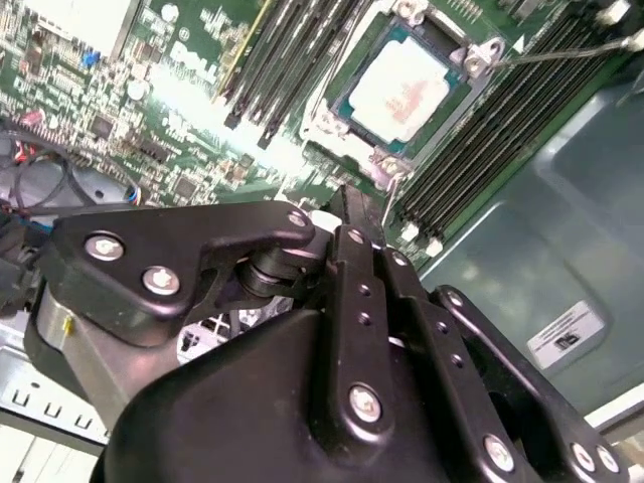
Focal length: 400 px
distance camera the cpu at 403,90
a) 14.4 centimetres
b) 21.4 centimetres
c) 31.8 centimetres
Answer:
b
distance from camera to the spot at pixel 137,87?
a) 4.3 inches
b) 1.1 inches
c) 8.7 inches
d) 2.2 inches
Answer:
c
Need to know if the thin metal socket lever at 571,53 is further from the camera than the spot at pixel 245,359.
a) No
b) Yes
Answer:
b
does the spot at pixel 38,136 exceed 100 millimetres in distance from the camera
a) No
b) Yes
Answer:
b
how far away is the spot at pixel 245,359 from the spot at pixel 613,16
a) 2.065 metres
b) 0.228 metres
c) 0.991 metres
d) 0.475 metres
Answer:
b
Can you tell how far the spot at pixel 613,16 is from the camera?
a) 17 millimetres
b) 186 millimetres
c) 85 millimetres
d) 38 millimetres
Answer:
b
